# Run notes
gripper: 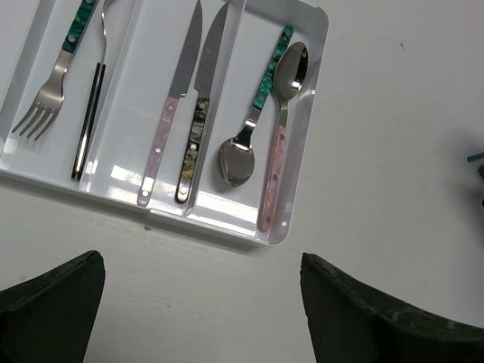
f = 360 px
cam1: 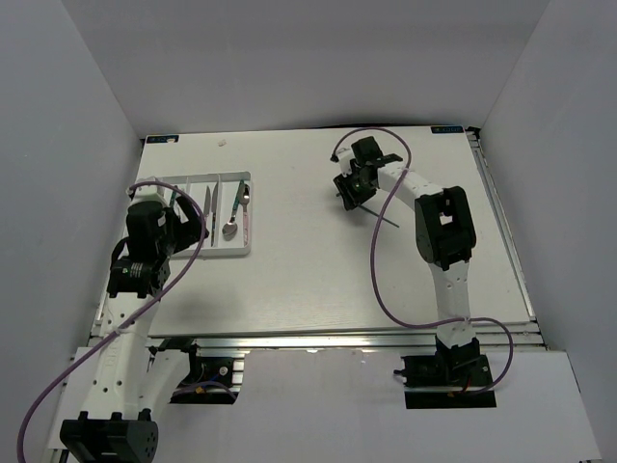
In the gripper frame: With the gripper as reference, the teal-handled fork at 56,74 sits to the left.
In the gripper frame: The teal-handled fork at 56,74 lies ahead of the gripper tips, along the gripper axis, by 0.239m.
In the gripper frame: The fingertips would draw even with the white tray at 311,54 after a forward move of 0.318m.
